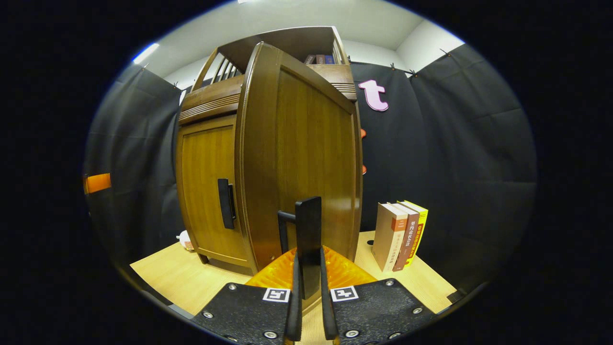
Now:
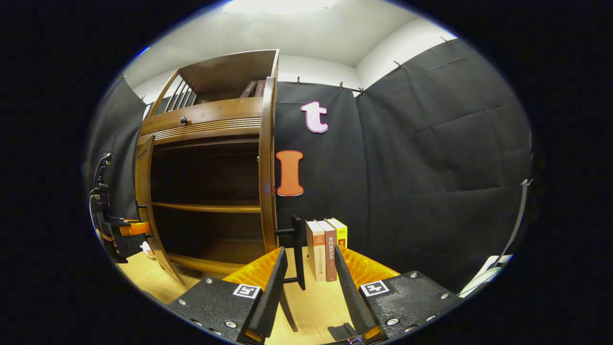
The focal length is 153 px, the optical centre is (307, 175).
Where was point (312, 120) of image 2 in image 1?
[372, 98]
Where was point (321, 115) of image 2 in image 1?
[379, 93]
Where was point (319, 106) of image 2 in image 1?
[376, 84]
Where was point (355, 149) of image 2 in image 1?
[416, 130]
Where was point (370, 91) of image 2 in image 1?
[423, 74]
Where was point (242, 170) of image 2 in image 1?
hidden
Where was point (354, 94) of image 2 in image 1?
[407, 75]
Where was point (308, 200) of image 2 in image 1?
[371, 182]
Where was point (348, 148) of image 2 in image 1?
[410, 129]
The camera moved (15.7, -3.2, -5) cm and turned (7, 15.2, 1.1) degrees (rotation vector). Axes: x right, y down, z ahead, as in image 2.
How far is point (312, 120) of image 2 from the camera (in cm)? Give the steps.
Match in image 1: (372, 98)
Lens distortion: too large to triangulate
Estimated depth ≈ 111.5 cm
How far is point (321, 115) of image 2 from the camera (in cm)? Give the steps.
Match in image 1: (379, 93)
Lens distortion: too large to triangulate
Estimated depth ≈ 114.4 cm
